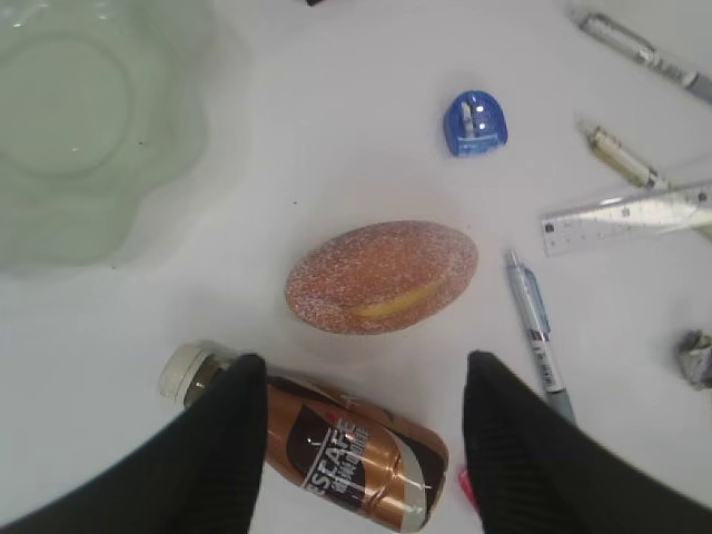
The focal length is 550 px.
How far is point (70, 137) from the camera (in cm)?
34.8
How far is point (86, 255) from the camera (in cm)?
34.7
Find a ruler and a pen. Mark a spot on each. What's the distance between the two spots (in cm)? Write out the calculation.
Ruler: at (681, 208), depth ≈ 35.8 cm
Pen: at (523, 280), depth ≈ 34.9 cm
Offset across the image ≈ 11.4 cm
Depth offset = 35.8 - 34.9 = 0.9 cm
Distance = √(offset across the image² + depth offset²) = √(11.4² + 0.9²) = 11.4 cm
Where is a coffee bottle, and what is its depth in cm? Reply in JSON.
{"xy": [342, 447], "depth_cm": 29.0}
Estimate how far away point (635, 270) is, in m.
0.361
